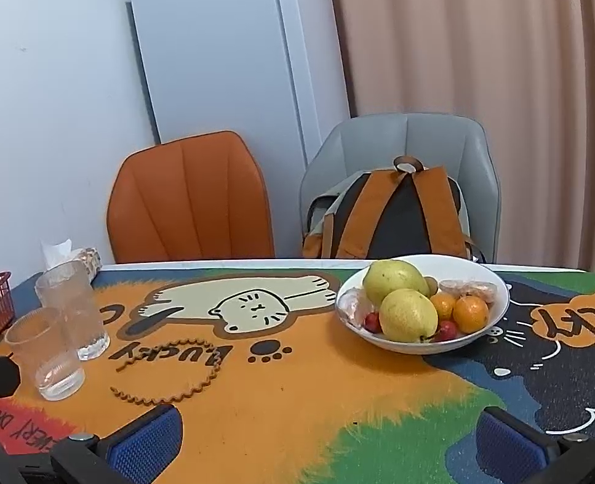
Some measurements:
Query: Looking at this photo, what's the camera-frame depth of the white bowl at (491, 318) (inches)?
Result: about 18.2 in
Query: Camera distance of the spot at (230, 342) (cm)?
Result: about 57.2 cm
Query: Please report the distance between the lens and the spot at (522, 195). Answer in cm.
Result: about 155.9 cm
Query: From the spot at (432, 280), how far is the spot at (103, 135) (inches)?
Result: about 42.1 in
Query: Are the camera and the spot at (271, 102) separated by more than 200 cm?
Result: no
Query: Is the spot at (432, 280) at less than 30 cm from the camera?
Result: no
